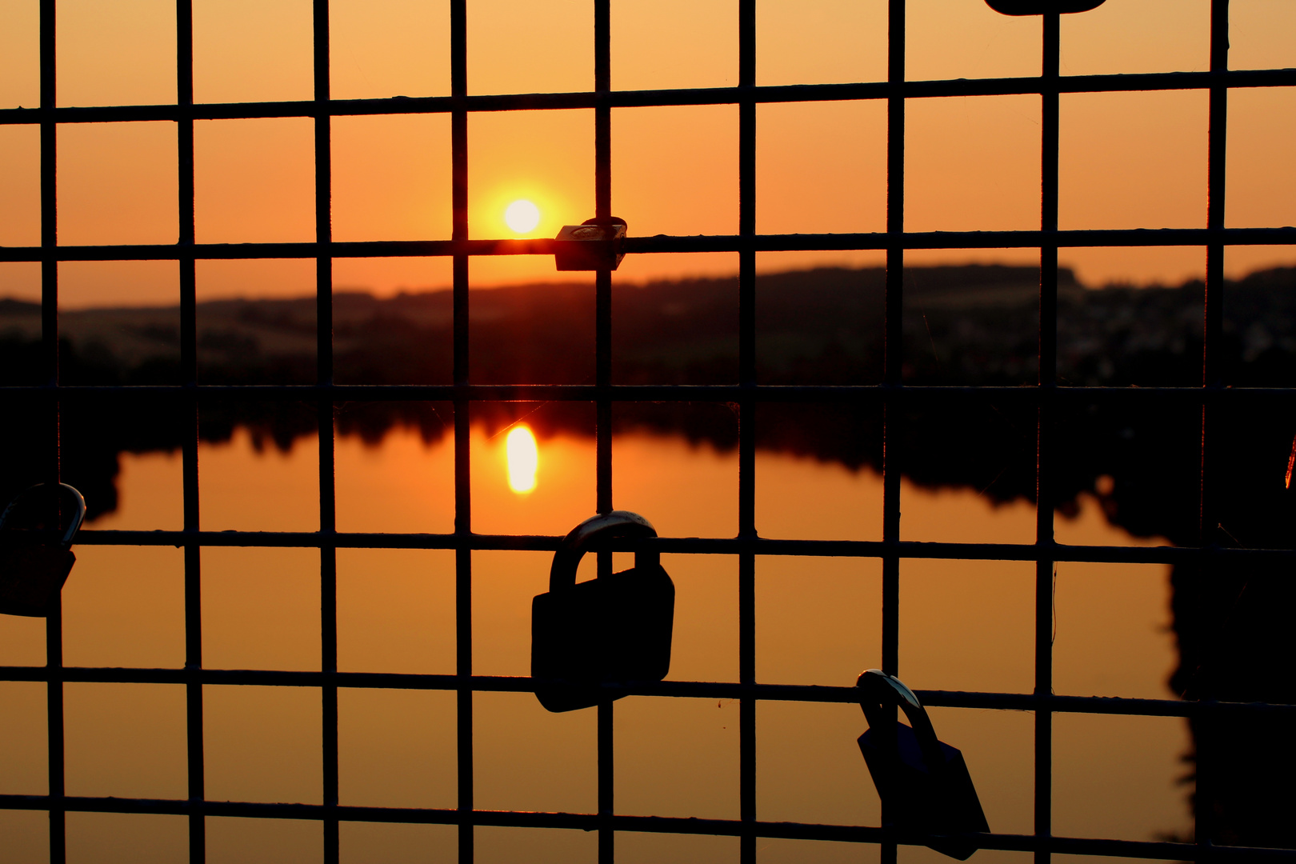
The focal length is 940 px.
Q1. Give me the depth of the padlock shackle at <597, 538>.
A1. 29.4cm

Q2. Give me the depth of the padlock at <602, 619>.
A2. 29.9cm

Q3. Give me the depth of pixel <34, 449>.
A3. 36.3cm

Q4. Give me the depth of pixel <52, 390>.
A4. 36.1cm

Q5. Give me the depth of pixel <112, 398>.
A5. 35.7cm

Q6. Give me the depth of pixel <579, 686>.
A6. 29.7cm

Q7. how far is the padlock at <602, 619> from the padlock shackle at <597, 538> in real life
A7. 2.7cm

